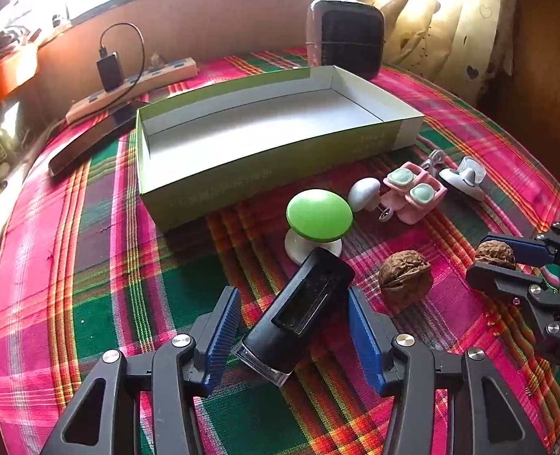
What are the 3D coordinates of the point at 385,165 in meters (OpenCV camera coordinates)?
(0.088, -0.053, 0.193)

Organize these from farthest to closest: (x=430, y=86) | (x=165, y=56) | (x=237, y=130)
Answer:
(x=165, y=56)
(x=430, y=86)
(x=237, y=130)

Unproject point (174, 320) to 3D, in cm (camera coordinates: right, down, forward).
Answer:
(-5.7, 4.9, 11.8)

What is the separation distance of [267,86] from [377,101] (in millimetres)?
124

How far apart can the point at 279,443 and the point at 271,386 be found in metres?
0.029

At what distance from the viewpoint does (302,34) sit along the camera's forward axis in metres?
0.486

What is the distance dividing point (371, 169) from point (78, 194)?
0.271m

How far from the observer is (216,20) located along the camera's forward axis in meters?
0.401

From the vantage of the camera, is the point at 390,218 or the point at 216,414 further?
the point at 390,218

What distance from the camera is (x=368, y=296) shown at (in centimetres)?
12.5

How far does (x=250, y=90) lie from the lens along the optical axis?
0.246 metres

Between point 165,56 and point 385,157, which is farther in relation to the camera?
point 165,56

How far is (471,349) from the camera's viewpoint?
0.195 feet

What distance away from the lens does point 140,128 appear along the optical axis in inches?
7.44

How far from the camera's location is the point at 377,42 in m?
0.270

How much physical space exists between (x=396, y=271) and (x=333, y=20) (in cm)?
33.0

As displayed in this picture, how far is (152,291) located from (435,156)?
0.815ft

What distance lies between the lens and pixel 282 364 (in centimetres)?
9.0

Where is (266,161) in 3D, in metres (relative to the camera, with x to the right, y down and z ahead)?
(-0.008, -0.041, 0.149)

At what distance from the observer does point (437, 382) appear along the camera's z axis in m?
0.057

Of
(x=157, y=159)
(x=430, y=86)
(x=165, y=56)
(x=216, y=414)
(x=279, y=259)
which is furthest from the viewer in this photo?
(x=165, y=56)

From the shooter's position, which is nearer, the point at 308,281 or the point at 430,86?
the point at 308,281

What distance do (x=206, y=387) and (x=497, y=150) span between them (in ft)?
1.284
